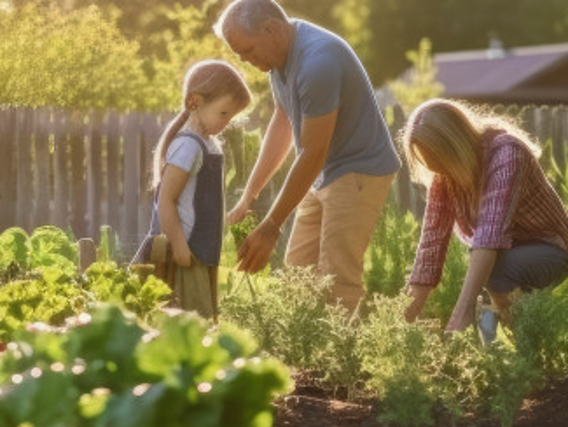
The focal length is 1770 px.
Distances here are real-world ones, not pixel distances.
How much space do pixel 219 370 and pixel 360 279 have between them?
13.0ft

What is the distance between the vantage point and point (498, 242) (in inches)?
258

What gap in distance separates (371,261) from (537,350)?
19.7 feet

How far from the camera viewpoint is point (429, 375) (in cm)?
545

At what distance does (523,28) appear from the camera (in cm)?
5216

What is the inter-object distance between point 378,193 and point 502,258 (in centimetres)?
60

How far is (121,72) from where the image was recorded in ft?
56.3

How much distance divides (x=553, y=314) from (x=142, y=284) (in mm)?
1329

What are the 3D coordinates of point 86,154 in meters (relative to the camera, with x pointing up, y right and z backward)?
(0.45, -1.53, -13.67)

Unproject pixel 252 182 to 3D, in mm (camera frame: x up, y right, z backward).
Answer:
(127, -131, -7346)

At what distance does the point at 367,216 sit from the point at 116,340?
12.6 feet

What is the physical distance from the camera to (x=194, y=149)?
6520mm

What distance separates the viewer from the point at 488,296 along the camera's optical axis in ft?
24.2

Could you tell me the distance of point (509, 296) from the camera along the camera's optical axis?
6.82 m

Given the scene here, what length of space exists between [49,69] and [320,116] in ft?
32.7

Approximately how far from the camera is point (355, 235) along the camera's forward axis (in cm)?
717

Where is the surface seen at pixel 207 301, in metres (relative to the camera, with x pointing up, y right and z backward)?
(-0.34, -0.29, -6.70)

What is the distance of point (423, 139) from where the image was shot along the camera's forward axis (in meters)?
6.61
